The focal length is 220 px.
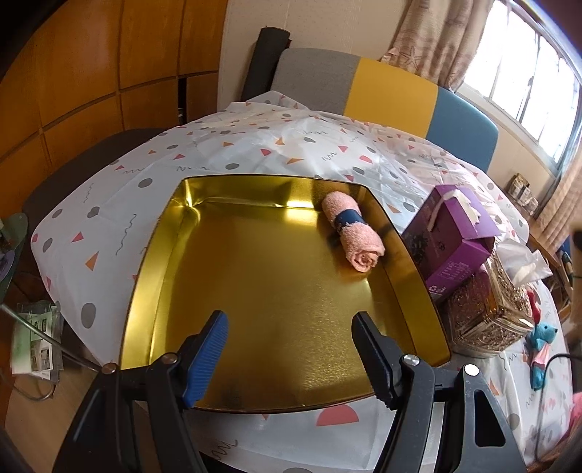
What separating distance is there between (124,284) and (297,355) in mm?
214

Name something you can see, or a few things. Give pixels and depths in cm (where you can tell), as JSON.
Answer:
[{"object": "ornate gold tissue holder", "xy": [487, 313]}, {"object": "purple box", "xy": [451, 237], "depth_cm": 18.8}]

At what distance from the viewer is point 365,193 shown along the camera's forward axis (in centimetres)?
32.4

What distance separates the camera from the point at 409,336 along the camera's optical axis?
0.715 ft

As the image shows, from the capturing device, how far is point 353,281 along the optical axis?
0.860 feet

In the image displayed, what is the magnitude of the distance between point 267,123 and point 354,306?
56.1cm

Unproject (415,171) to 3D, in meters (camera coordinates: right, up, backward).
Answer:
(0.421, 0.275, -0.622)

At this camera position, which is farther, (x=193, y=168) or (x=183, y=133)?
(x=183, y=133)

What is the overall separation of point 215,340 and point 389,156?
30.35 inches

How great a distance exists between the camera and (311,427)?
0.491 feet

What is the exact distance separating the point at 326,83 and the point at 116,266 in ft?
3.433

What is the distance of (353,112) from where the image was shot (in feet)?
2.694

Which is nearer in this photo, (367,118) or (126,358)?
(126,358)

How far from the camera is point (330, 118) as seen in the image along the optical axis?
31.04 inches

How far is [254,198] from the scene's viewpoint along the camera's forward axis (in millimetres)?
330

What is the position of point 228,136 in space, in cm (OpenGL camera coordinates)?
(-15.0, 29.2, -49.0)

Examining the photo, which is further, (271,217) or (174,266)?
(271,217)

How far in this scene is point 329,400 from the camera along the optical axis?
16.7 cm
